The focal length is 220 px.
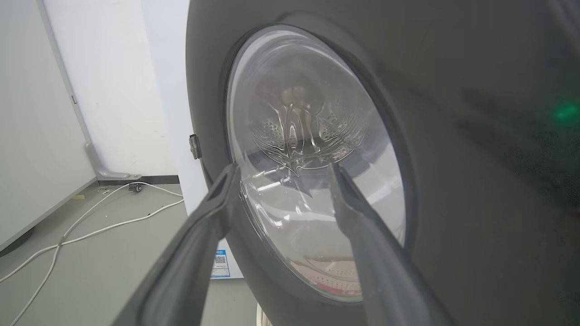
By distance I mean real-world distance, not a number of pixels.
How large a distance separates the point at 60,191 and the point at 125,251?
0.445 metres

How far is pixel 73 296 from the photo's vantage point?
61.4 centimetres

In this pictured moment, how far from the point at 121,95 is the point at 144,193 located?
1.557 feet

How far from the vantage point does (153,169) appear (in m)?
1.128

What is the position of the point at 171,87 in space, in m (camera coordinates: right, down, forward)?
(-0.216, -0.128, 0.413)

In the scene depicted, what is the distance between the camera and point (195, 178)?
0.490 metres

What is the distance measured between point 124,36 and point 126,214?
74.3cm

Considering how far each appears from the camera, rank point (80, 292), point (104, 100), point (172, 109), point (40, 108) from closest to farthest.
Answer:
point (172, 109)
point (80, 292)
point (40, 108)
point (104, 100)

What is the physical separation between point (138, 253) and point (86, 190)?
0.620 metres

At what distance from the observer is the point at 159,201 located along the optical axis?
103.6cm

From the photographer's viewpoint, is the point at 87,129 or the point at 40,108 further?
the point at 87,129

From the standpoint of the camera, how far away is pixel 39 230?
0.853 m

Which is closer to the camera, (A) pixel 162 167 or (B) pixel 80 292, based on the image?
(B) pixel 80 292

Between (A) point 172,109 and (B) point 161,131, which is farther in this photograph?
(B) point 161,131

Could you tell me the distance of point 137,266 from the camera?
28.09 inches

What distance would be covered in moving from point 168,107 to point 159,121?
69.4 centimetres

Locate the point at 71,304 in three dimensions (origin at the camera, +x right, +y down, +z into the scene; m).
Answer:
(-0.614, 0.426, 0.592)

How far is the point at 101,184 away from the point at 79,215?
0.223m

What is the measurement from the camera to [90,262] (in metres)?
0.729

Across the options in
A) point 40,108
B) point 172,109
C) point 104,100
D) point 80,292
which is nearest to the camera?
point 172,109

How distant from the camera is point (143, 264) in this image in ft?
2.368

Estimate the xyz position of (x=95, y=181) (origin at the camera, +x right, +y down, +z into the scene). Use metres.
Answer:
(-0.972, 0.130, 1.099)

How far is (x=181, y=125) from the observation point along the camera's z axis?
440 mm
